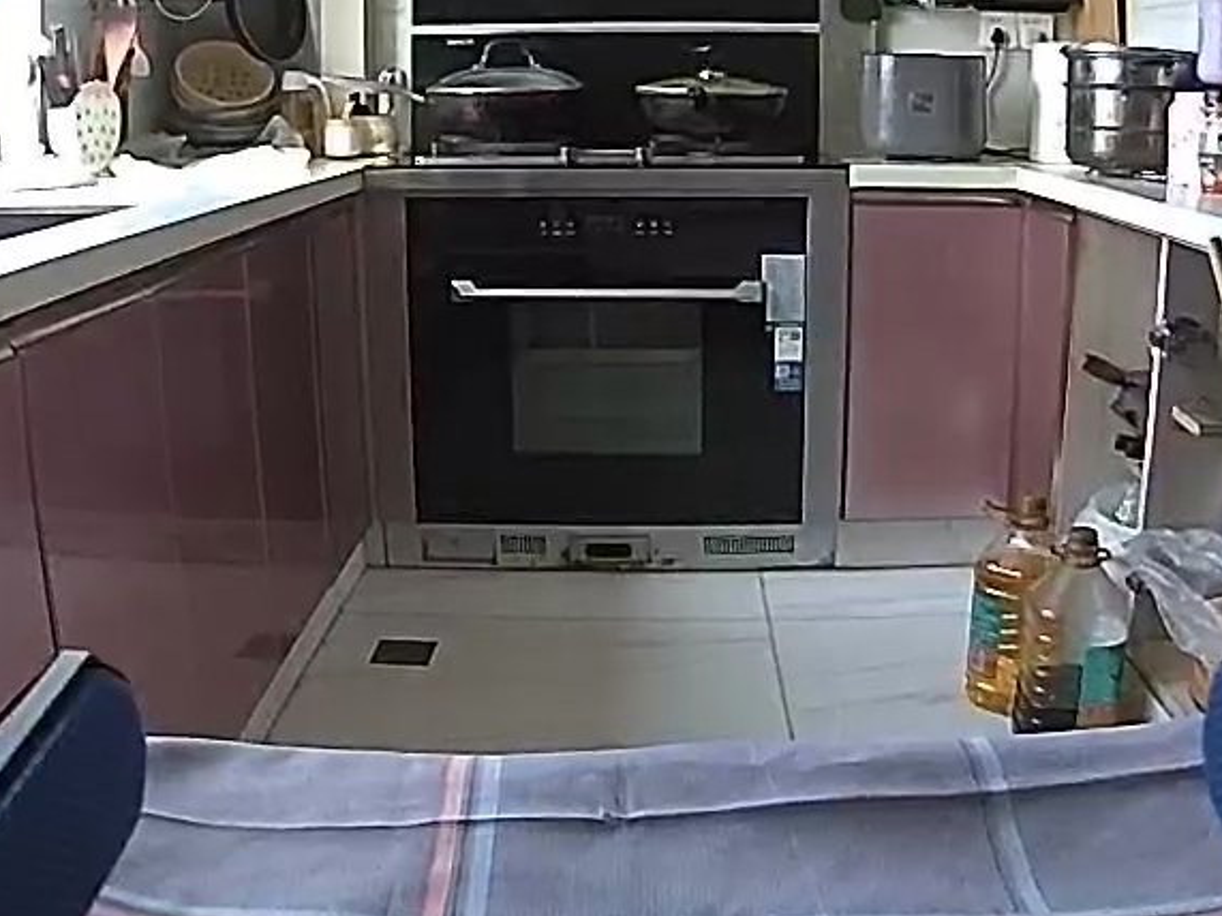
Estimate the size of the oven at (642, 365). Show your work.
Actual size ≈ 87.3 cm
Edges: (375, 365), (842, 365)
Apparent size = 842 − 375 = 467 px
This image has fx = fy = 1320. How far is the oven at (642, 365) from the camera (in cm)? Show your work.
Distance from the camera = focal length × actual size / apparent size = 1320 × 87.3 / 467 = 246.8 cm
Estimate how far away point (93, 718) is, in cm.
10.0
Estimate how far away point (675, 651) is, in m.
2.156
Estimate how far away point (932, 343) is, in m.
2.436
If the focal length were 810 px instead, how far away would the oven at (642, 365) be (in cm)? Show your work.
Distance from the camera = focal length × actual size / apparent size = 810 × 87.3 / 467 = 151.4 cm
